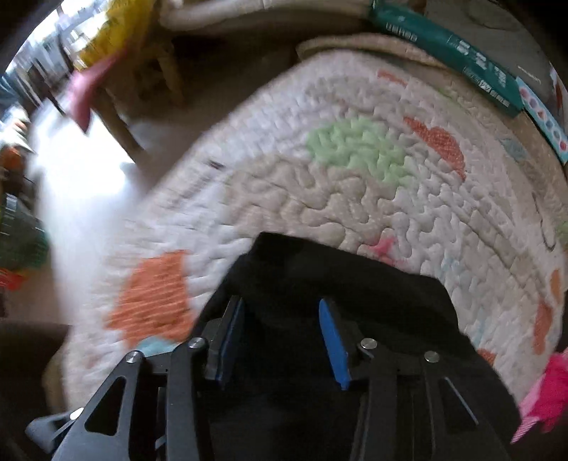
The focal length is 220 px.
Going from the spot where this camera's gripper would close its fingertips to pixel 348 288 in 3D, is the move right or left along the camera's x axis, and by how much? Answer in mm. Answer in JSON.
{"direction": "right", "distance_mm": 41}

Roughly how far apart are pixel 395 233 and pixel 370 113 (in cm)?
13.4

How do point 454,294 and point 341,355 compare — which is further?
point 454,294

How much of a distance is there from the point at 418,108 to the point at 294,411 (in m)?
0.331

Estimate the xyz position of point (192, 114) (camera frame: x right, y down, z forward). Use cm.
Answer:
(-31.5, -46.3, 63.5)

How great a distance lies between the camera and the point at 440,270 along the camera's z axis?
5.91 inches

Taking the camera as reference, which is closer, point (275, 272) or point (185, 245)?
point (275, 272)

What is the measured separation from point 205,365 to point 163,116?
0.890 m

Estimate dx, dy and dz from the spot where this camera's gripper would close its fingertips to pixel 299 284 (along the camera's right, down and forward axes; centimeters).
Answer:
(1.0, -1.2, -0.2)

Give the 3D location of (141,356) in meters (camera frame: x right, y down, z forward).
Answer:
(-0.053, 0.043, 0.063)

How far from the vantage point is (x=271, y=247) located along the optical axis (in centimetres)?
13.9

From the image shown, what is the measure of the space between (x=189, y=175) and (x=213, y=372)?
17.3 centimetres

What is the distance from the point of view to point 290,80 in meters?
0.223

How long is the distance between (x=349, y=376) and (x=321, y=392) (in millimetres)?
64

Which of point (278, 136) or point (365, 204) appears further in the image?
point (278, 136)

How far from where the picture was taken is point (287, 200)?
0.517 feet

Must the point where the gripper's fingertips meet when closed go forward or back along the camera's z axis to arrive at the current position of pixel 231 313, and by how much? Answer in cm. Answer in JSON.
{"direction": "back", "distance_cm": 3.3}

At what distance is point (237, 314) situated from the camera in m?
0.098

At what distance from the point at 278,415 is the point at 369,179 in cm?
18.5

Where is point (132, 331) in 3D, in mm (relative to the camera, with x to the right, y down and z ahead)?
(-116, 69, 132)

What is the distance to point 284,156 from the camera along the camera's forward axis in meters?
0.170

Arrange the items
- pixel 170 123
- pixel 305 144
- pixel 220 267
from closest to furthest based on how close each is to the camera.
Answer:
pixel 220 267 → pixel 305 144 → pixel 170 123

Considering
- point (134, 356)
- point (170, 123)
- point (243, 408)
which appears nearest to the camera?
point (134, 356)

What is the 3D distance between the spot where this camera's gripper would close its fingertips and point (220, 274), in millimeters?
47

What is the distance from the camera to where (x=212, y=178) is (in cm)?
17.2

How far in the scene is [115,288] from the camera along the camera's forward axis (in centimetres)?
15.1

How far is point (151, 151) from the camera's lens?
594 millimetres
